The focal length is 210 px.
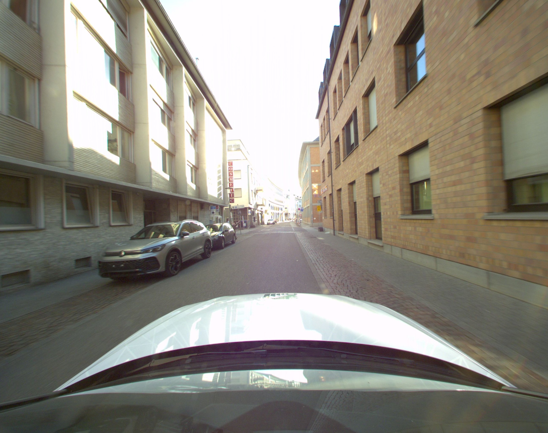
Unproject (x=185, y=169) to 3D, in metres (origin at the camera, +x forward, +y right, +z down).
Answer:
(13.28, -5.95, -2.95)

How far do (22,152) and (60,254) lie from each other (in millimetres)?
2916

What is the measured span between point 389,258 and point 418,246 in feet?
4.08

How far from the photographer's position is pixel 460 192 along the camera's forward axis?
457 cm

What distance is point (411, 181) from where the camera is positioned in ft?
22.5

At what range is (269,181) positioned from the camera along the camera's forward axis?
75.1 metres

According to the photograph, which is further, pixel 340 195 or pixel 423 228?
pixel 340 195

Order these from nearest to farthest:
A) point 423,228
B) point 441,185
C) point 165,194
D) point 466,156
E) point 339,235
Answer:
point 466,156 < point 441,185 < point 423,228 < point 165,194 < point 339,235

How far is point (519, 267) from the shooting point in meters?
3.45

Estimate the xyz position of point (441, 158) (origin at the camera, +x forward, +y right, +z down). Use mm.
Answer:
(5068, 4041, -1392)

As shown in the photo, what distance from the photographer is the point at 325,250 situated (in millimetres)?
9513

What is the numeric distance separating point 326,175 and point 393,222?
1288 centimetres

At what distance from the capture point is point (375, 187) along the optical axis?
9.63 metres

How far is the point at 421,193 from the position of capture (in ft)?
22.4

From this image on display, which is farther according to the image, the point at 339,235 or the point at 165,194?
the point at 339,235

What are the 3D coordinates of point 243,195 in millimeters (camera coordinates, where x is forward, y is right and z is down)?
(34714, -5799, -3350)

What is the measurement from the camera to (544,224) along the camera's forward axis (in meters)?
3.10

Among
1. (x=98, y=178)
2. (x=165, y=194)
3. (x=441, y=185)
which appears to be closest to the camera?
(x=441, y=185)

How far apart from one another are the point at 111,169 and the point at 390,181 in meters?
10.7

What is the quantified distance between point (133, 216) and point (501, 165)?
12.4 m

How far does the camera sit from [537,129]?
11.1ft

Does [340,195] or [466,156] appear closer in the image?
[466,156]

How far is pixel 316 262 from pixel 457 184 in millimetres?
4338
